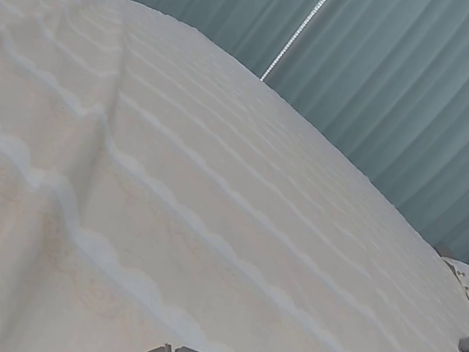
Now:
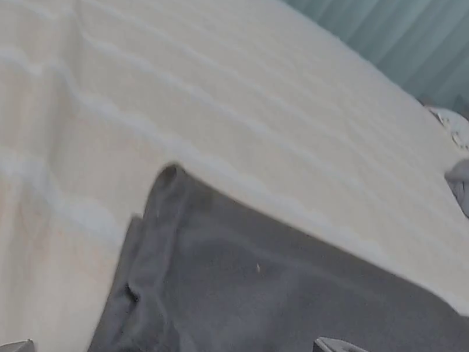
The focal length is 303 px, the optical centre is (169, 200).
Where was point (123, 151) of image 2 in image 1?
[108, 330]
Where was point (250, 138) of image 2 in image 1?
[271, 319]
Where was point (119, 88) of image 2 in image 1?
[130, 230]
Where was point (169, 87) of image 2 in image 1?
[191, 235]
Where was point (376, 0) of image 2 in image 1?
[408, 143]
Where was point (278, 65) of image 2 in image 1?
[312, 212]
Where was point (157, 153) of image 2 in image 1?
[152, 339]
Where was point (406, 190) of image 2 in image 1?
out of view
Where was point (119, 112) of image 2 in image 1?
[120, 266]
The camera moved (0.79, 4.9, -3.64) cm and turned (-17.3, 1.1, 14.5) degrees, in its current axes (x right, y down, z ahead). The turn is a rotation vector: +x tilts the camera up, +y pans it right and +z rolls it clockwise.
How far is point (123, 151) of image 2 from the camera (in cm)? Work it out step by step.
Match in image 1: (108, 330)
Lens distortion: too large to triangulate
Depth by eye: about 16.6 cm
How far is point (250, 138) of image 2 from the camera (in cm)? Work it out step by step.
Match in image 1: (271, 319)
Lens distortion: too large to triangulate
Depth by eye: about 22.8 cm
